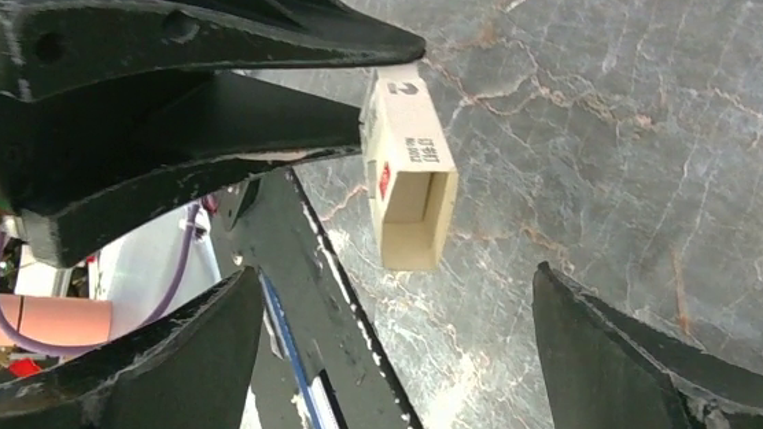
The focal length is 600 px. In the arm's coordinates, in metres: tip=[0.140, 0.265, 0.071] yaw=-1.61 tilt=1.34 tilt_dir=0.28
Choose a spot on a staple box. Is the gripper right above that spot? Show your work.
Staple box: at (411, 167)
Spot straight below the gripper: (400, 281)
Gap right in the image ≈ 0.017 m
Gap up in the image ≈ 0.024 m
Image right, in the arm's axes = (cos(yaw), sin(yaw)) = (cos(-1.61), sin(-1.61)) = (-0.039, -0.999)
Image up, in the arm's axes = (-sin(yaw), cos(yaw)) = (0.999, -0.039)
Move = gap right * image right + gap up * image up = 0.017 * (-0.039, -0.999) + 0.024 * (0.999, -0.039) = (0.023, -0.018) m
New position = tip + move = (0.140, 0.265) + (0.023, -0.018) = (0.163, 0.247) m
Distance to move = sqrt(0.023^2 + (-0.018)^2) = 0.029 m
Lined up (within 0.02 m)? 0.029 >= 0.02, so no
